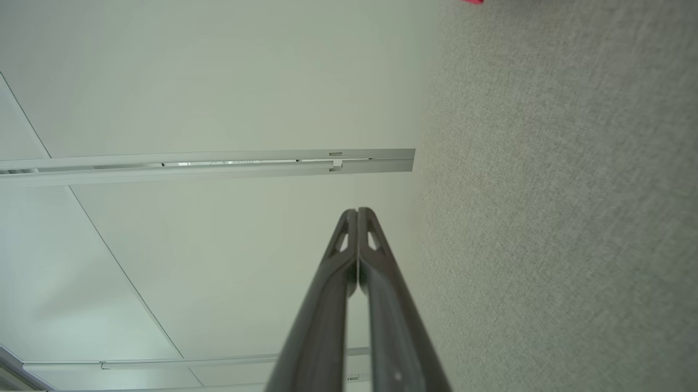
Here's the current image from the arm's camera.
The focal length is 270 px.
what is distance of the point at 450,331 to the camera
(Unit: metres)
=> The depth is 0.278 metres.
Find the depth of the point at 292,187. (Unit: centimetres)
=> The depth is 79.2 centimetres.
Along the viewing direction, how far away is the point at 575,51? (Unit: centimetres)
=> Maybe 13.2 centimetres.
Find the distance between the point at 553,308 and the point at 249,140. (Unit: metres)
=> Close to 0.706 metres.
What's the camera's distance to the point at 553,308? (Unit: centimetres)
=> Approximately 15.2 centimetres.
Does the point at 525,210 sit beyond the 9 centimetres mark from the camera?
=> Yes
